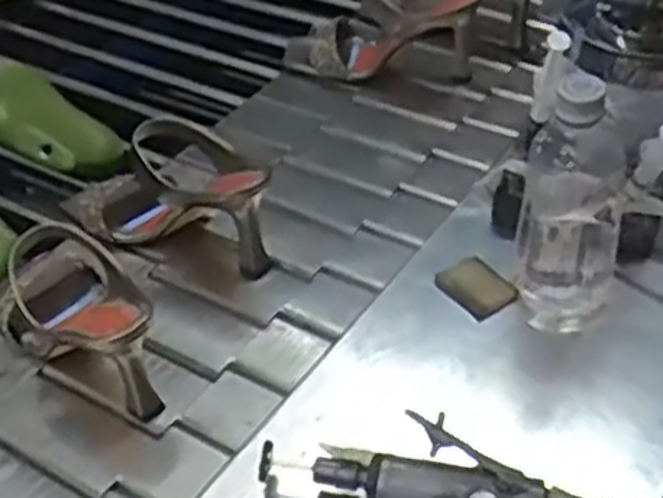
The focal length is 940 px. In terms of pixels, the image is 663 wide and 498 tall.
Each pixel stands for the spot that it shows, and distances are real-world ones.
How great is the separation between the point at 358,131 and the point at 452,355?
1.287ft

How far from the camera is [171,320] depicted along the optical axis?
0.780m

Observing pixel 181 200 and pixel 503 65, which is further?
pixel 503 65

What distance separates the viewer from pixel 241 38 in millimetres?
1212

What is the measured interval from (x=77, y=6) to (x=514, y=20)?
62.9 cm

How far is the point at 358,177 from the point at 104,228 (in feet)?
0.887

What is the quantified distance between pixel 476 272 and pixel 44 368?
0.350m

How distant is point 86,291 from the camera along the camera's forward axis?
798 mm

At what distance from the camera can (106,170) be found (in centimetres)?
96.8

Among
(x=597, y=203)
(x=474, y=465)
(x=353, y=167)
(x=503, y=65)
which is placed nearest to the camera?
(x=474, y=465)

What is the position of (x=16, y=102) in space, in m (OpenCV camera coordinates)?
(-0.329, -0.153, 0.995)

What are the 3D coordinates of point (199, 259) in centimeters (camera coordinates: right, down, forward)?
(-11.7, 1.0, 83.5)

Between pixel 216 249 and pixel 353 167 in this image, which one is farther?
pixel 353 167

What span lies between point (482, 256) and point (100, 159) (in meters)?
0.421

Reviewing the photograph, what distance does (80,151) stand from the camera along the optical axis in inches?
38.20

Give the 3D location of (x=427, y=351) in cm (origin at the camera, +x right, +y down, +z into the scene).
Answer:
(7.0, 7.4, 67.9)

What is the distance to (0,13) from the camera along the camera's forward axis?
4.286ft

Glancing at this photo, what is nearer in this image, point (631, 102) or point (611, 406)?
point (611, 406)

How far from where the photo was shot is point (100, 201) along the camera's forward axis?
840 mm

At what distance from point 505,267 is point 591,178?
0.129 m

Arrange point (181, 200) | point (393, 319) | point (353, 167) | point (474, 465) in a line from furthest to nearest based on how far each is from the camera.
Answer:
1. point (353, 167)
2. point (181, 200)
3. point (393, 319)
4. point (474, 465)

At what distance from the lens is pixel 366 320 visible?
2.294ft

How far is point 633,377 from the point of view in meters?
0.636
